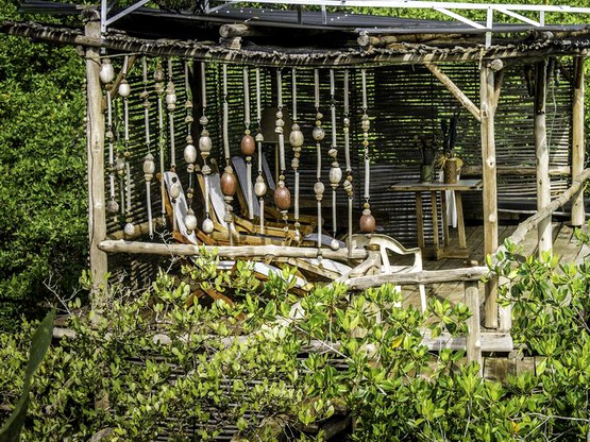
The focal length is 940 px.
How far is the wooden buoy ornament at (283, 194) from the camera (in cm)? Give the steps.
Opposite edges: (280, 181), (283, 211)
Actual size ≈ 22.5 cm
Size in the image = √((283 - 280)² + (211 - 181)²) = 30 px
Distance = focal length · actual size / size in the image = 940 · 22.5 / 30 = 705.0 cm
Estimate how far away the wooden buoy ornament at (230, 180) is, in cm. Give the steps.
Opposite edges: (228, 166), (228, 197)
Actual size ≈ 22.2 cm
Size in the image = 197 - 166 = 31 px
Distance = focal length · actual size / size in the image = 940 · 22.2 / 31 = 673.2 cm
